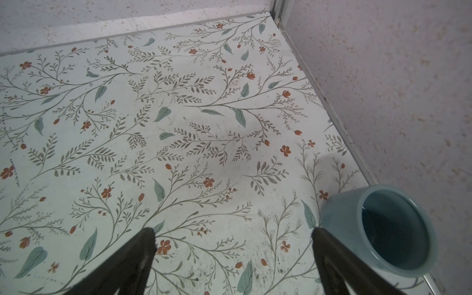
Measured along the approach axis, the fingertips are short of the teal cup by 9.4 centimetres.
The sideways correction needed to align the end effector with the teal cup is 18.3 centimetres to the right.
